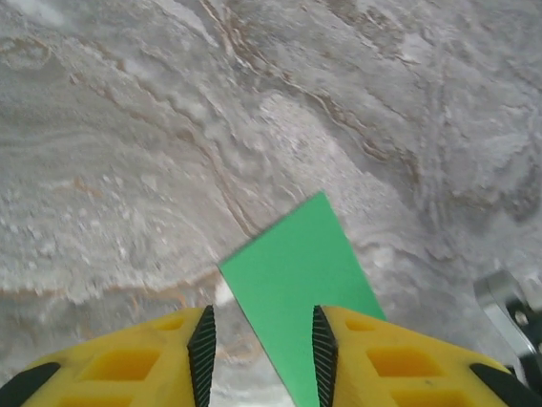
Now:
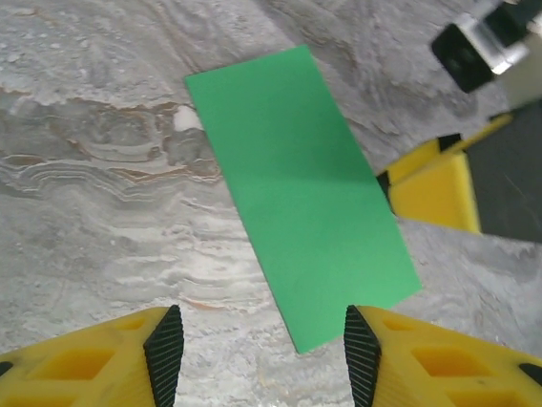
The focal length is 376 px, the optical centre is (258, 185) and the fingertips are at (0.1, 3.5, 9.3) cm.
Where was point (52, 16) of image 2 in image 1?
[93, 185]
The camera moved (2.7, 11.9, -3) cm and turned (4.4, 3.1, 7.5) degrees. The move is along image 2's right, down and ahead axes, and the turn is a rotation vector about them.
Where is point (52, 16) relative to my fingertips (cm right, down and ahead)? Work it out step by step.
In image 1: (93, 185)
Lens distortion: small
With the camera's turn undone = (93, 185) rotated by (-4.4, -3.1, -7.5) degrees = (71, 238)
Shift in y = 238 - 16 = 222 px
Pixels from centre = 238 - 185 = 53 px
Depth = (focal length * move down - pixels from centre * move ahead) / shift = (376 * 11.9 - 53 * (-3)) / 222 = (4474.4 - (-159)) / 222 = 4633.4 / 222 = 20.9 cm
Right of the camera ≈ -11.7 cm
Down from the camera ≈ -9.5 cm
From the fingertips = (right, down, depth) - fingertips = (-11.7, -9.5, 20.9) - (0.1, 3.5, 9.3) = (-11.8, -13.0, 11.6) cm
Is that point where the fingertips would close? no
